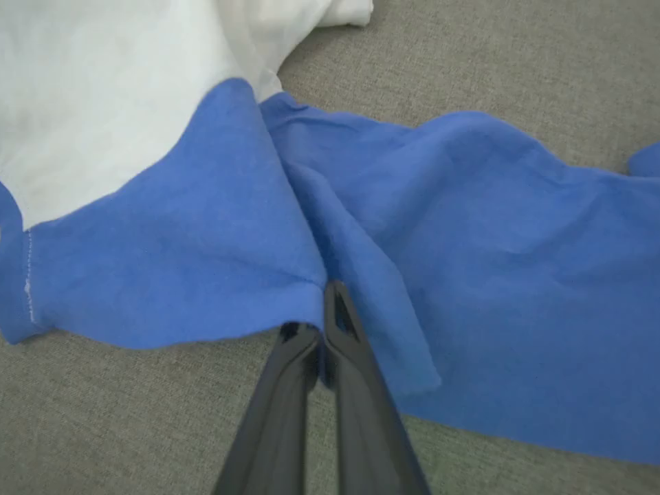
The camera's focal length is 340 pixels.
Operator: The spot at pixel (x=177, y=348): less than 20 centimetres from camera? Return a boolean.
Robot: true
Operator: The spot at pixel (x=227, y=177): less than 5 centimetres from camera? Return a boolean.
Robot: false
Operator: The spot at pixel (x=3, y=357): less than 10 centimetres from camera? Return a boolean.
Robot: false
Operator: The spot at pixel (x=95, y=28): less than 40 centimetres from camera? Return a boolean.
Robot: true
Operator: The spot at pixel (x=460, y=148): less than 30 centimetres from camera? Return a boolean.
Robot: true
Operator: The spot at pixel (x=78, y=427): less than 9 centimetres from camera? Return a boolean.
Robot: false
